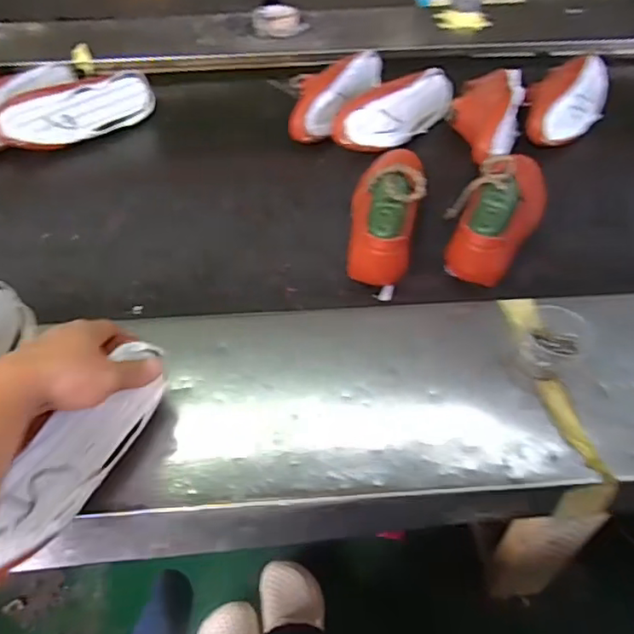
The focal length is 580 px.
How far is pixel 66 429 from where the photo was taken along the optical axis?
0.435 m

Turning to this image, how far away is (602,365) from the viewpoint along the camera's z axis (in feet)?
2.074

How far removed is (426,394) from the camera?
0.563 m

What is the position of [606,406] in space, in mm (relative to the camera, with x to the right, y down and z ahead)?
(275, 87, 569)

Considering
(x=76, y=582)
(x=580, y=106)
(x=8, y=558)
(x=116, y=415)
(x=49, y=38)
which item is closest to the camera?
(x=8, y=558)

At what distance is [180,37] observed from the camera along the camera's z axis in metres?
1.181

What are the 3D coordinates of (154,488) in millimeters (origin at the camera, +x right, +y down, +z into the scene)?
(-139, 147, 487)

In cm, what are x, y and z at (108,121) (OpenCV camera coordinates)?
(-35.0, -32.7, 96.9)

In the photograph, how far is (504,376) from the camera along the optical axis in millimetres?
581

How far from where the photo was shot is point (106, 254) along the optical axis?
75.2cm

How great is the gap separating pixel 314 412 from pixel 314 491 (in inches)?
3.02

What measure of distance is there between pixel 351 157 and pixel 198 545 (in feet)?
2.087

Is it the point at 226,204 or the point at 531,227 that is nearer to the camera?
the point at 531,227

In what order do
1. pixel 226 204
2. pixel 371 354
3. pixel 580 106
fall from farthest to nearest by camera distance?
1. pixel 580 106
2. pixel 226 204
3. pixel 371 354

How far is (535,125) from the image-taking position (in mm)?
926

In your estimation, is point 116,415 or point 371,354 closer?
point 116,415

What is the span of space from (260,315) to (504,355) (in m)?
0.254

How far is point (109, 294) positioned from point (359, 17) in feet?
4.471

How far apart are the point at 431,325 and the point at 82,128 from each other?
2.227 ft

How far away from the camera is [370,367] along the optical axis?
0.587 m

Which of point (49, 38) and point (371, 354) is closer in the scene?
point (371, 354)

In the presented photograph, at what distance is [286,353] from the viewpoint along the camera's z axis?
598mm

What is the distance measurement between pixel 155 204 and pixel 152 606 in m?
0.535
